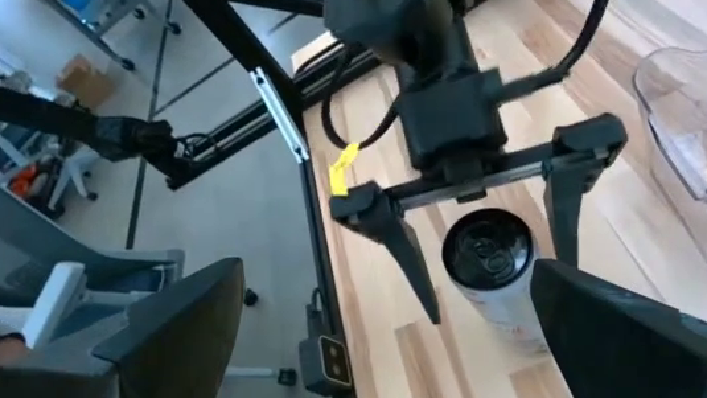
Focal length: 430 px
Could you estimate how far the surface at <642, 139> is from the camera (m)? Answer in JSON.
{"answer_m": 0.406}
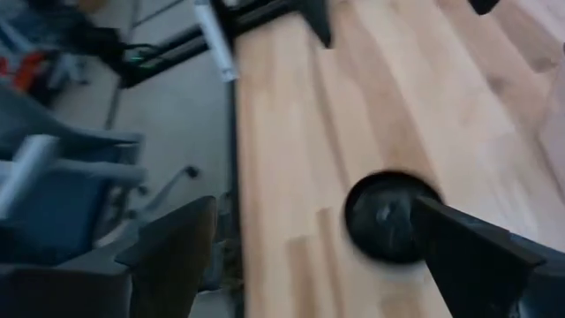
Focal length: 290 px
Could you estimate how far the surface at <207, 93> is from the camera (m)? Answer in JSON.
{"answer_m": 1.925}
